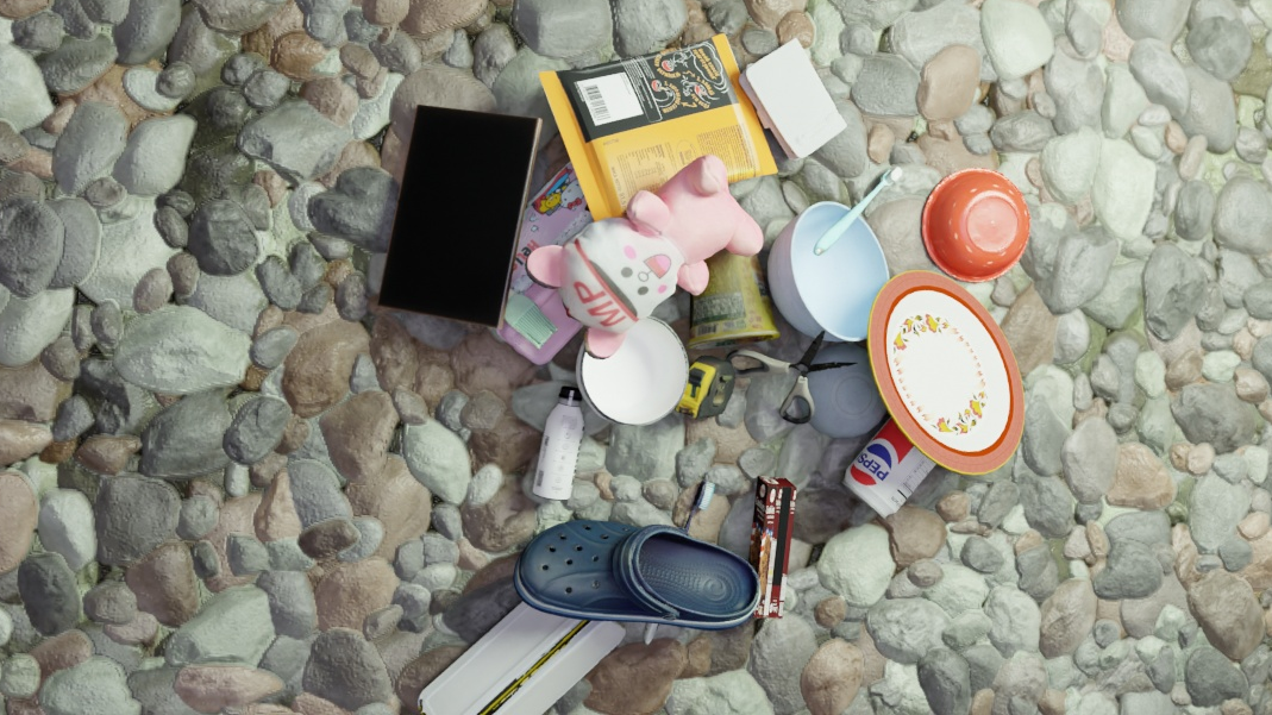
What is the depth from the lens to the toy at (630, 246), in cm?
105.6
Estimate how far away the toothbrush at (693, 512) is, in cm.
118.0
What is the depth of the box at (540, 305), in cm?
113.3
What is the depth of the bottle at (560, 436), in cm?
113.7
